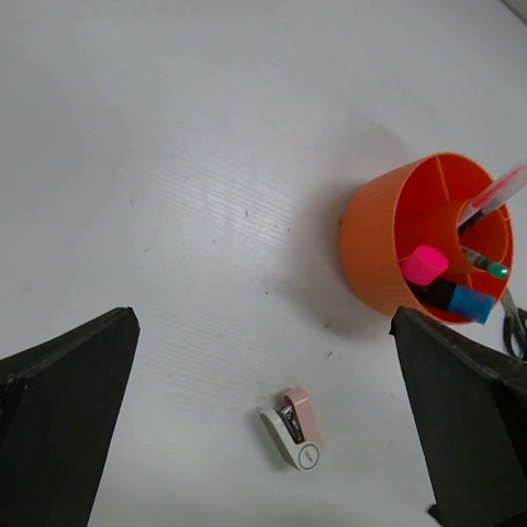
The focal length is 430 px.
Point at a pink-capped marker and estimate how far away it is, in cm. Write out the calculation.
Pixel: (426, 264)
Edges: (412, 252), (435, 278)
Apparent size = √((435 − 412)² + (278 − 252)²) = 35 px
Actual size ≈ 2.7 cm
Distance from the camera = focal length × actual size ÷ apparent size = 430 × 2.7 ÷ 35 = 33.2 cm
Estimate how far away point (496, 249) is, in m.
0.364
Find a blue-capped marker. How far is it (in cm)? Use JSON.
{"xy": [470, 303], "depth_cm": 35.8}
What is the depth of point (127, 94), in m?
0.340
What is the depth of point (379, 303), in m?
0.384
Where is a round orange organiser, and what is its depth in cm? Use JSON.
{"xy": [378, 247], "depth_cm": 34.6}
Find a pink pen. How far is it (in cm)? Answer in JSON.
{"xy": [499, 189], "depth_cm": 32.5}
